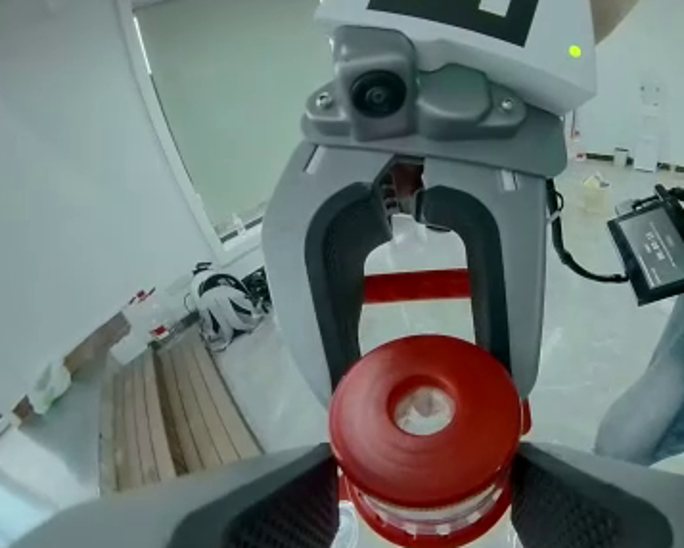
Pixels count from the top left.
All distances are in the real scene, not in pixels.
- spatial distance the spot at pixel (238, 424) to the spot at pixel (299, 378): 1.3 feet
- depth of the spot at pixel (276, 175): 9.5 feet
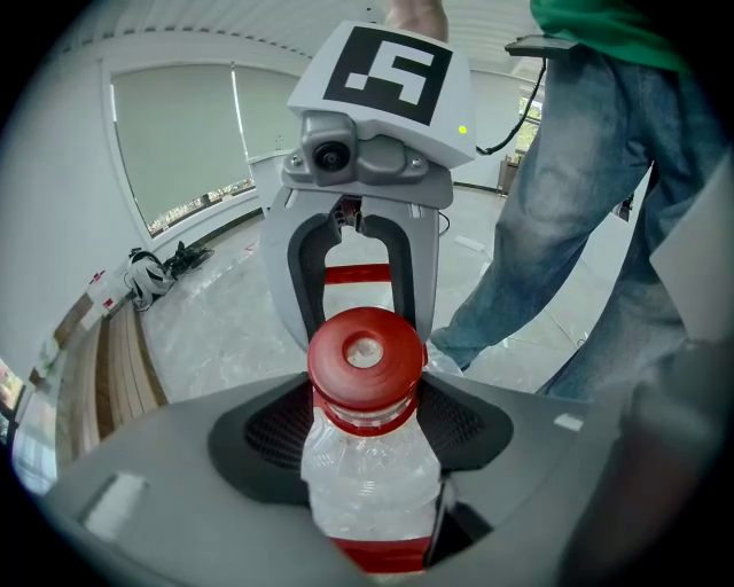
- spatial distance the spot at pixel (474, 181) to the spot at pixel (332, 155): 16.6 feet
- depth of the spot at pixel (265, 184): 5.7 feet
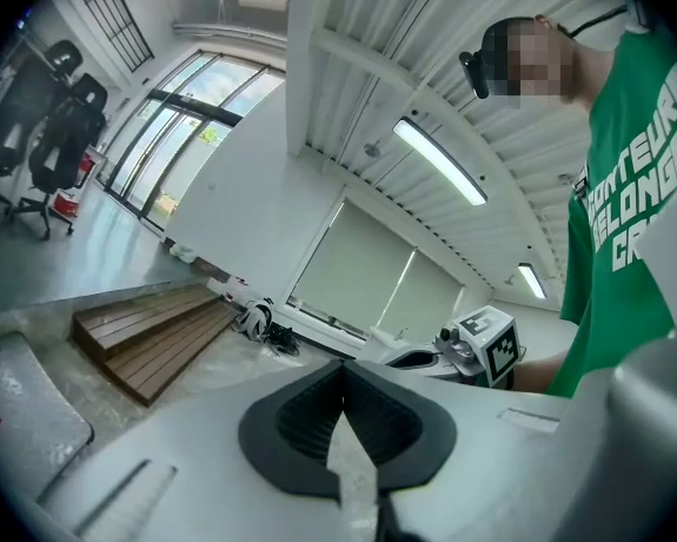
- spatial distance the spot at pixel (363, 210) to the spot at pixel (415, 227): 3.6 feet
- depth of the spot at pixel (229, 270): 8.6 feet
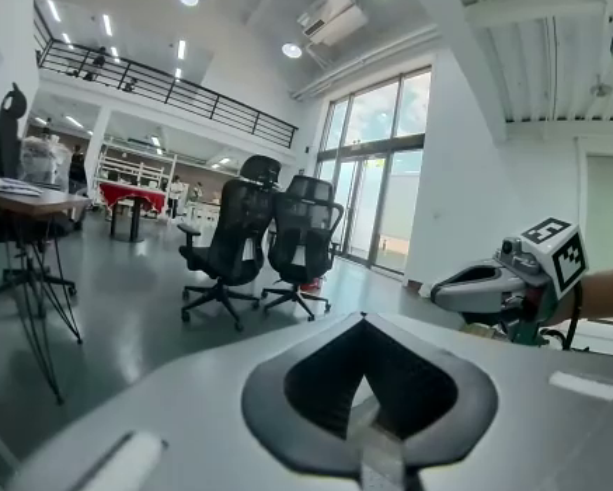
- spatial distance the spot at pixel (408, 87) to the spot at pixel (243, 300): 16.8 feet
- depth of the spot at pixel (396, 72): 11.7 feet
